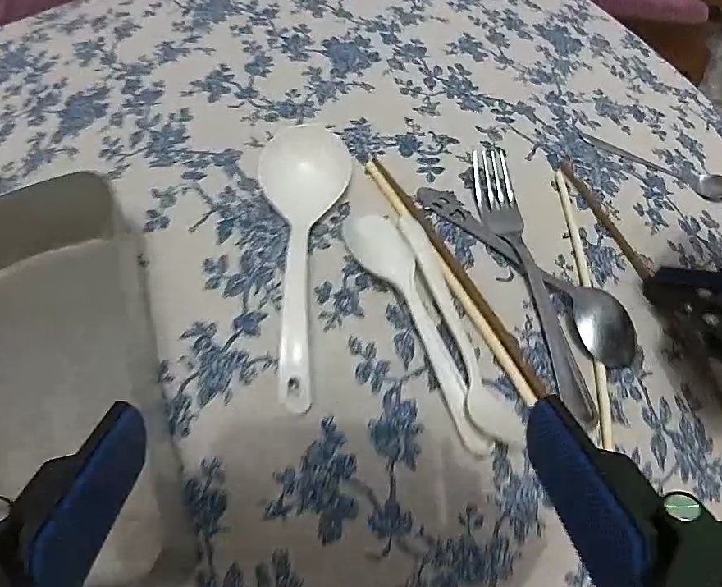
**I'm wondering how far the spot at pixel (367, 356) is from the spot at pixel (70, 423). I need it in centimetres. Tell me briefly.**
15.2 cm

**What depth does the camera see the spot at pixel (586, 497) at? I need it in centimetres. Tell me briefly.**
About 8.3 cm.

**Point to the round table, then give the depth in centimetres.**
(420, 52), 40.6 cm

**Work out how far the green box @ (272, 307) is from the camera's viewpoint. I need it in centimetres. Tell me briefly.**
This photo doesn't show any green box.

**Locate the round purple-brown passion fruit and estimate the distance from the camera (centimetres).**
I can't find the round purple-brown passion fruit in this picture.

